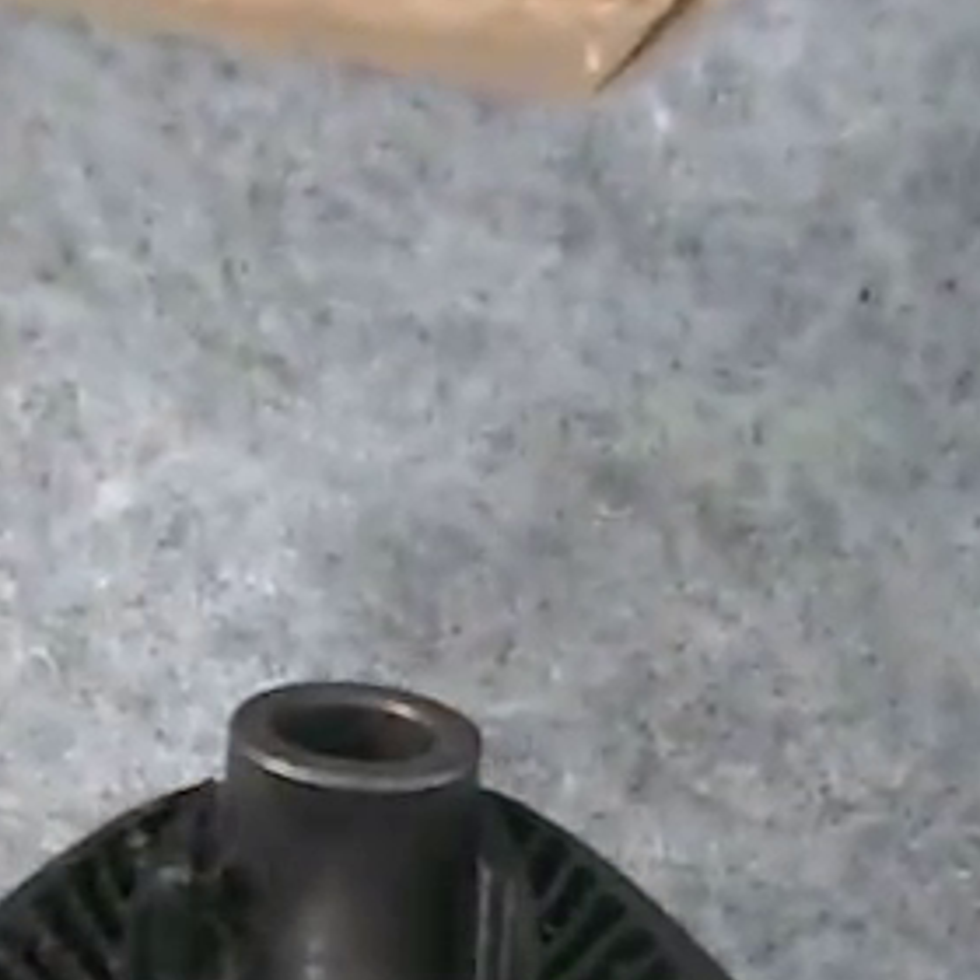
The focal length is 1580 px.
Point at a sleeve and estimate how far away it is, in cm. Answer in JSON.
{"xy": [348, 936], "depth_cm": 11.4}
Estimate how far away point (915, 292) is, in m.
0.14
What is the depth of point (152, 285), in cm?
14.2
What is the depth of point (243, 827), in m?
0.12
